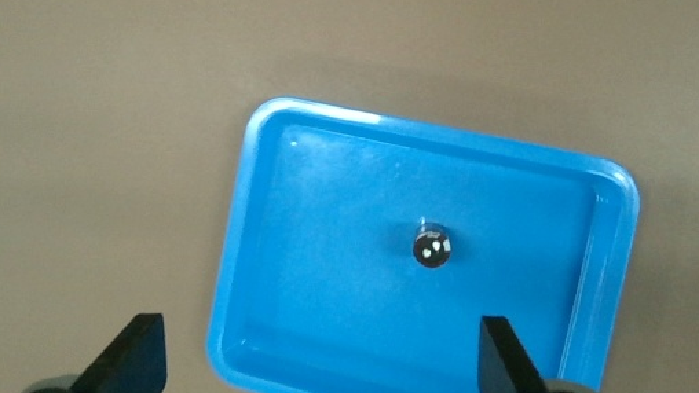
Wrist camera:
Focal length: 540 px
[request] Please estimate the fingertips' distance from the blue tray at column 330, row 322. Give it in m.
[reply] Approx. 0.342 m
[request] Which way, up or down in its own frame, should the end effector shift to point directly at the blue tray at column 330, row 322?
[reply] Down
